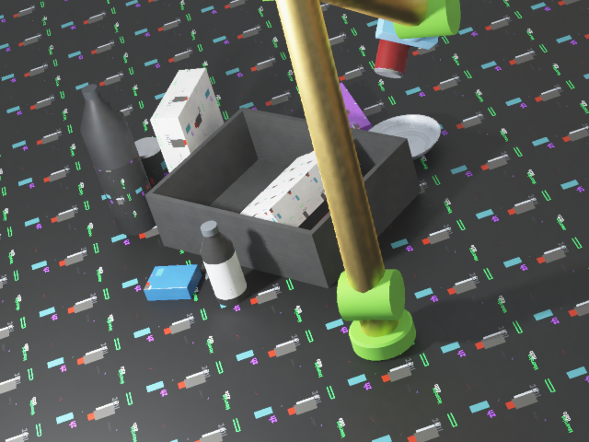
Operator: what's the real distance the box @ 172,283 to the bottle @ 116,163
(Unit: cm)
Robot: Close to 27 centimeters.
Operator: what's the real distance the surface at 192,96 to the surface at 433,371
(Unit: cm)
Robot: Close to 84 centimeters.
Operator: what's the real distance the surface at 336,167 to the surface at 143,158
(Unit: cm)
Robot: Close to 77 centimeters.
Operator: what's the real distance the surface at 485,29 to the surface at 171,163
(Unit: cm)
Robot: Close to 76 centimeters.
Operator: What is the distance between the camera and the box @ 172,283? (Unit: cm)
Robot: The box @ 172,283 sits about 324 centimeters away.
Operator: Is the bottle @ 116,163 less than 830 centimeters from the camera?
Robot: Yes.
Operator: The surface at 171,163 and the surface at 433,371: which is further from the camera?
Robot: The surface at 171,163, by depth.
